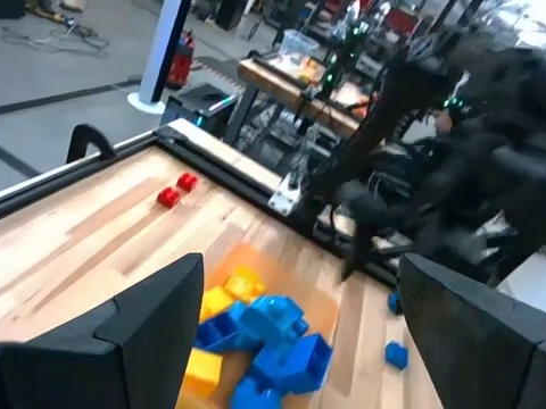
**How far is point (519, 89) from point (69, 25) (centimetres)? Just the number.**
426.6

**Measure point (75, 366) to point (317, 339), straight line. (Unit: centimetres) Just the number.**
43.1

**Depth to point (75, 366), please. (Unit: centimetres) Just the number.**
4.7

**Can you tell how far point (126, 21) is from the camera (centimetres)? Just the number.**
446.0

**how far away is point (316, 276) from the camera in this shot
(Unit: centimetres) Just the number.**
70.4

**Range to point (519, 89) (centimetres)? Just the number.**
30.6

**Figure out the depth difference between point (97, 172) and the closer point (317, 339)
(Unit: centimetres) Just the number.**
21.1

